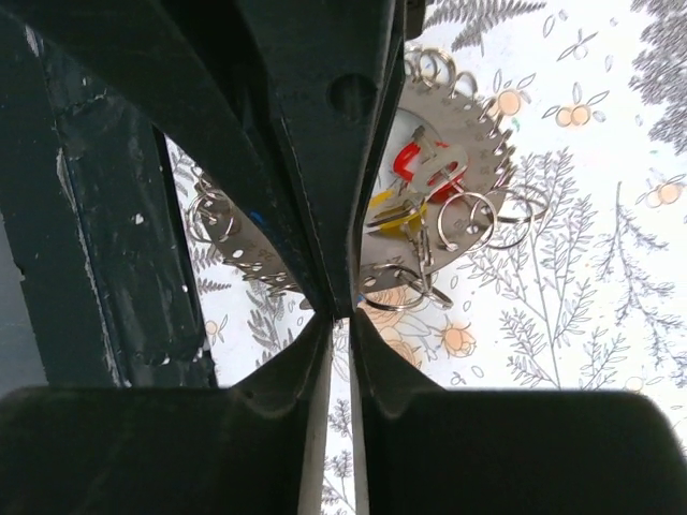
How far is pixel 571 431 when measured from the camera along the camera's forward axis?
0.032 m

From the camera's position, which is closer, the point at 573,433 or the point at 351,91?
the point at 573,433

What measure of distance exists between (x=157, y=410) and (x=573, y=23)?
25.8 cm

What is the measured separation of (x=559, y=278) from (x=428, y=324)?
76mm

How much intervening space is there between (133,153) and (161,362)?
0.134m

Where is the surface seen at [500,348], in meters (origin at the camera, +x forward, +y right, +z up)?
(0.240, 0.089, -0.049)

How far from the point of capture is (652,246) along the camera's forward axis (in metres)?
0.220

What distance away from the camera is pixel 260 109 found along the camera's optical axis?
0.240 feet

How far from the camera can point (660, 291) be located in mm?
223

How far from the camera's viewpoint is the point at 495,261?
0.766 feet

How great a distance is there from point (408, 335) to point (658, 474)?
0.219m

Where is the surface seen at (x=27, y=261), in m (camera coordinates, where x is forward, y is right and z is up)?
(0.278, -0.211, 0.001)

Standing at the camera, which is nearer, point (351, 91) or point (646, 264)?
point (351, 91)

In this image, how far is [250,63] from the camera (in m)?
0.067

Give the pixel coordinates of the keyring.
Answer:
[457, 129]

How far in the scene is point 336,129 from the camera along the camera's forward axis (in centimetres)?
7.0

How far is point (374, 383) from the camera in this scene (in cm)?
8.1

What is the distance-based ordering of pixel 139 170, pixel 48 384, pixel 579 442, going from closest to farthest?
pixel 579 442, pixel 139 170, pixel 48 384
